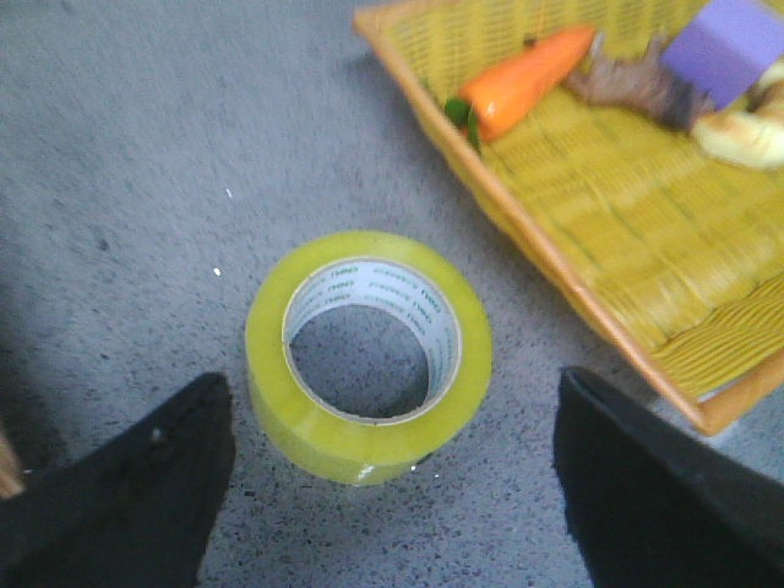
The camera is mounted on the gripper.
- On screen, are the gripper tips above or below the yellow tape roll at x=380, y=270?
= below
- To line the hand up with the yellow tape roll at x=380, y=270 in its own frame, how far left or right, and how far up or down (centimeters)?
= 0.3 left / 3.2 down
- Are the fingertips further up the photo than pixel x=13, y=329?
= no
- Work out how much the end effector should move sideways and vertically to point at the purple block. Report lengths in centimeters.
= 23.2 right / 7.3 up
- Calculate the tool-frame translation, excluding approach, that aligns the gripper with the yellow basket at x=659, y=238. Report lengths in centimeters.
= 17.1 right / 4.3 down
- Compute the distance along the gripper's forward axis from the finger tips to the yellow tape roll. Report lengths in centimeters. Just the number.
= 18.0
